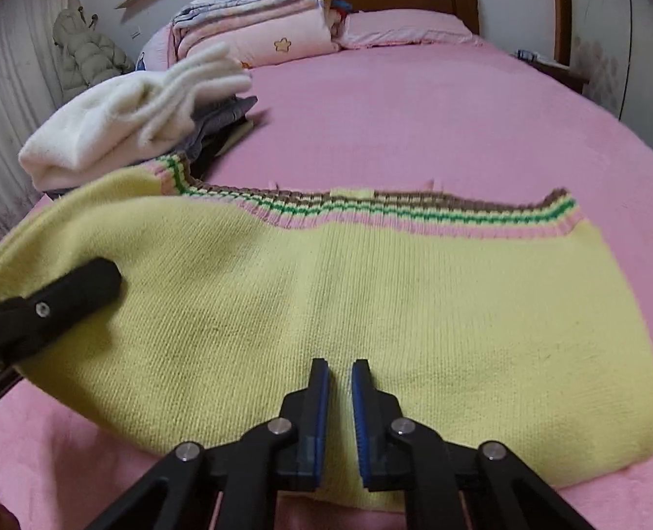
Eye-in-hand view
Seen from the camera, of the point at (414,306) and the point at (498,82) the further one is the point at (498,82).
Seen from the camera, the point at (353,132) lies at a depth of 32.9 centimetres.
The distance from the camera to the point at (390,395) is 9.1 centimetres.
